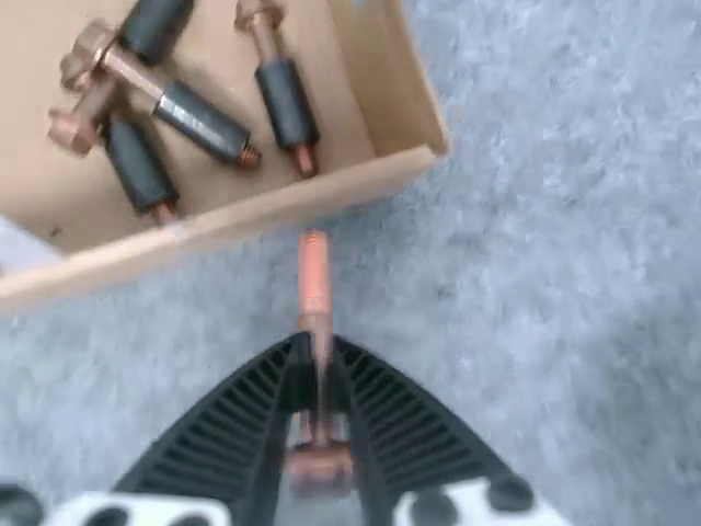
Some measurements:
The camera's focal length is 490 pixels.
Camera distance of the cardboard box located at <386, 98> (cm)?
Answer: approximately 18.9 centimetres
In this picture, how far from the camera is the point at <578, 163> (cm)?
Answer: approximately 23.1 centimetres
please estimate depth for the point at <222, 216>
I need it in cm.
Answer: approximately 14.6 centimetres
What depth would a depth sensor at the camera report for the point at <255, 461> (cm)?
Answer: approximately 8.9 centimetres
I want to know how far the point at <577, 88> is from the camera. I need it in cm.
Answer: approximately 23.2 centimetres
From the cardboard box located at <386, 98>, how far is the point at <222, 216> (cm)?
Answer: approximately 8.3 centimetres
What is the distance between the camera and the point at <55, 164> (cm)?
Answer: approximately 20.5 centimetres
